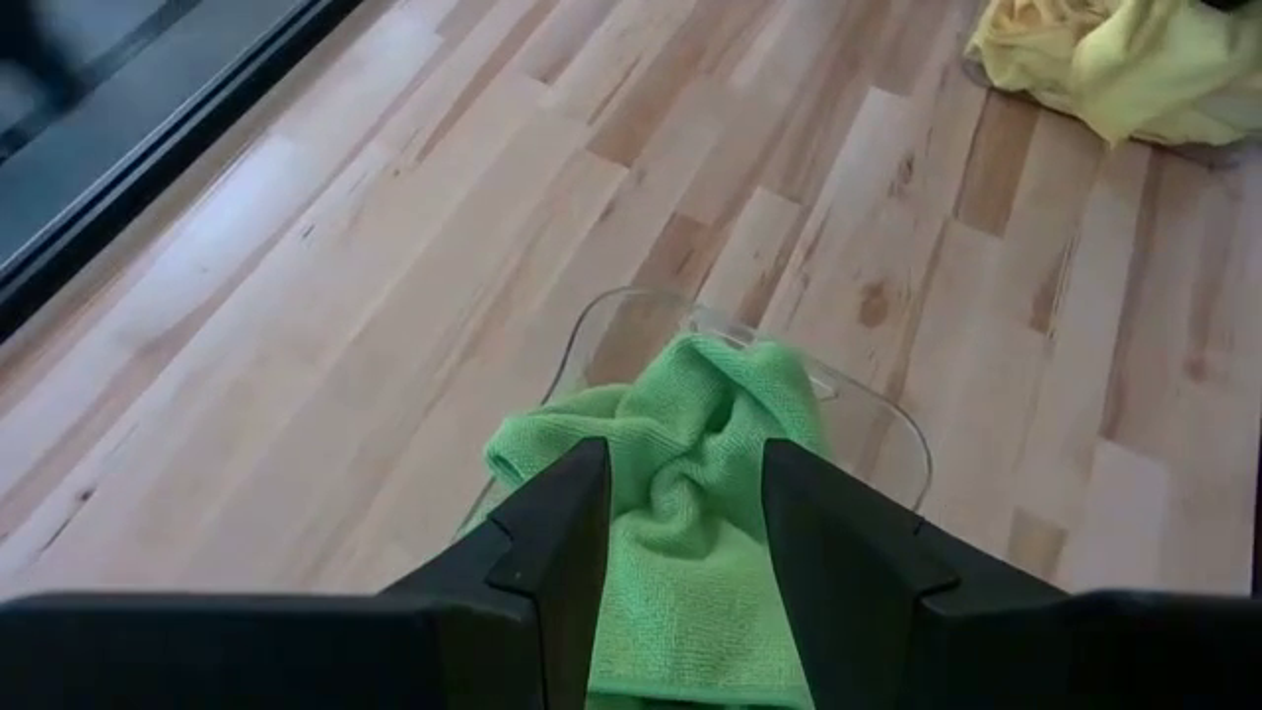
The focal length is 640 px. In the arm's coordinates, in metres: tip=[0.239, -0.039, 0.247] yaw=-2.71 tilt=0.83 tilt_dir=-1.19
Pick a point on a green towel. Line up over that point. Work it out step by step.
Green towel: pixel (695, 641)
Where the gripper would land: (639, 593)
Gap right in the image ≈ 0.020 m
Gap up in the image ≈ -0.017 m
Image right, in the arm's axes = (cos(yaw), sin(yaw)) = (cos(-2.71), sin(-2.71)) = (-0.908, -0.418)
Image up, in the arm's axes = (-sin(yaw), cos(yaw)) = (0.418, -0.908)
Move = gap right × image right + gap up × image up = 0.020 × (-0.908, -0.418) + (-0.017) × (0.418, -0.908) = (-0.025, 0.007) m
Target = tip + move = (0.239, -0.039) + (-0.025, 0.007) = (0.214, -0.032) m
Distance to move = √((-0.025)² + 0.007²) = 0.026 m
Lined up before the move (within 0.02 m)? 0.026 ≥ 0.02, so no
